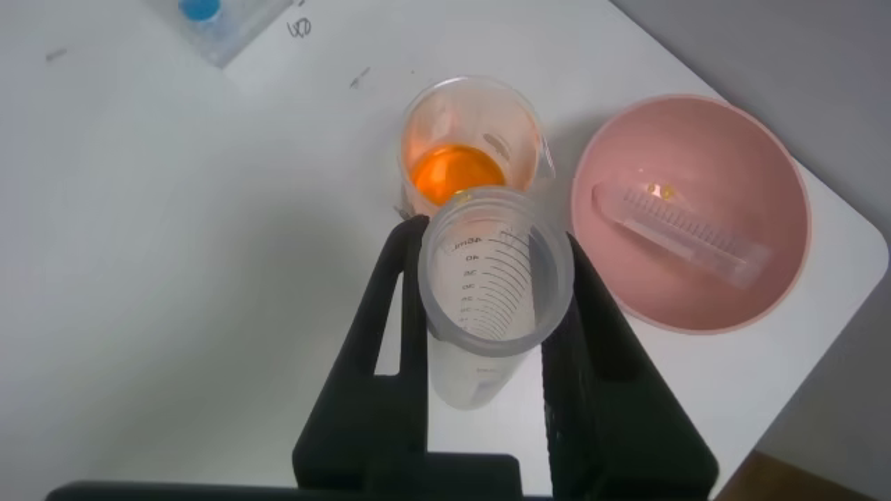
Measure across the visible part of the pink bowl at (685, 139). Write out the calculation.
Physical size ≈ 14.7 cm
Opposite edges: (627, 110), (760, 316)
Size in the image = √((760 − 627)² + (316 − 110)²) = 245 px
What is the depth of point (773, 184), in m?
0.290
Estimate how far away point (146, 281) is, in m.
0.323
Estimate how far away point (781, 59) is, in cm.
30.8
